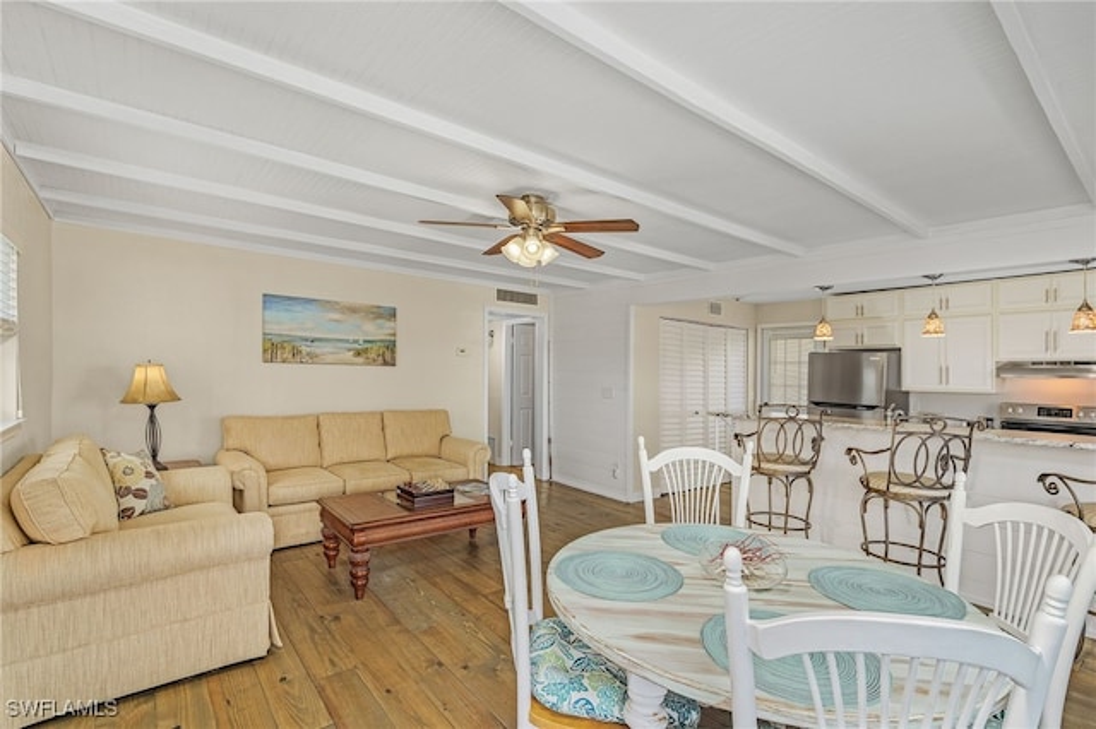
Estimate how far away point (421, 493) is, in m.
3.488
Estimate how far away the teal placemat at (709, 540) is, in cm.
206.2
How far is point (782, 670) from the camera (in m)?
1.130
